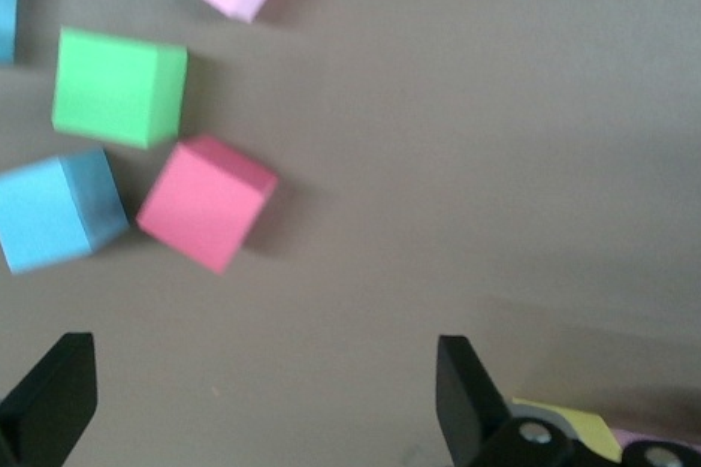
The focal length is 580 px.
(1) In normalised coordinates running from -1 at the right edge to +1 at the left edge, is the green block near (120, 86)'s horizontal coordinate positive or negative?
Solution: positive
(2) Would packing the pink foam cube near (202, 205) away shrink the tally of items right of the gripper in the camera's view?
Solution: no
(3) For a grab at the centre of this view, which way should the robot correct to get the green block near (120, 86), left or right?
Solution: left
